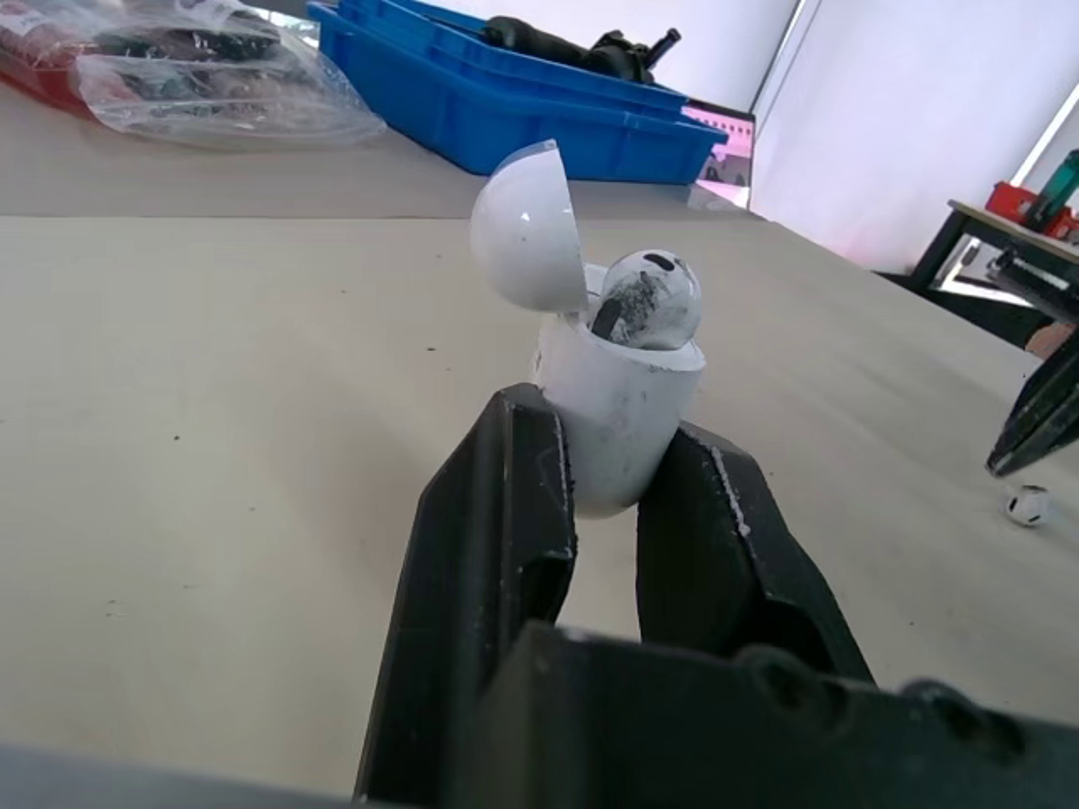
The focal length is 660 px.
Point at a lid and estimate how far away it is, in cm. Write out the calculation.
Position in the image: (526, 243)
Opposite edges: (508, 157), (539, 310)
Apparent size = sqrt((539 - 508)^2 + (310 - 157)^2) = 156 px
True size: about 1.9 cm
Distance from the camera = focal length * true size / apparent size = 660 * 1.9 / 156 = 8.0 cm
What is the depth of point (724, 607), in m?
0.066
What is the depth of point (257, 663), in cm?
13.1
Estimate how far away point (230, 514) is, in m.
0.161
